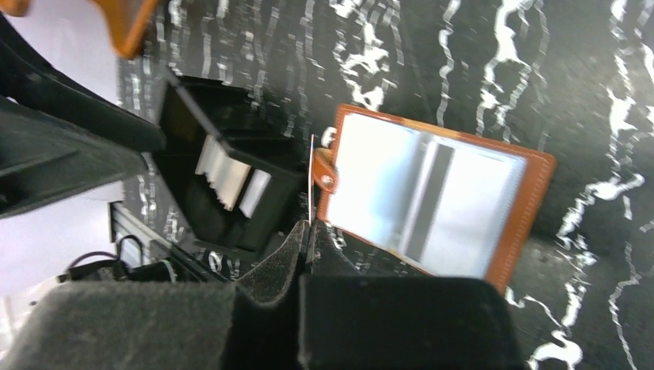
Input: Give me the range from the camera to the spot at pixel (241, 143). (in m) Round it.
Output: approximately 0.28 metres
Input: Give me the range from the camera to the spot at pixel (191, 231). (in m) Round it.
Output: approximately 0.34 metres
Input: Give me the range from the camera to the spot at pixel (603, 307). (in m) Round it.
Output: approximately 0.18 metres
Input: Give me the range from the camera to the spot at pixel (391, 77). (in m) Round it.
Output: approximately 0.25 metres
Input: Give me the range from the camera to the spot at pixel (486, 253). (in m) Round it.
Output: approximately 0.21 metres
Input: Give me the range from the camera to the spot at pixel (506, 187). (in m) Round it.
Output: approximately 0.20 metres
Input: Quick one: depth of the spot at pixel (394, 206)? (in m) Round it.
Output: approximately 0.25 metres
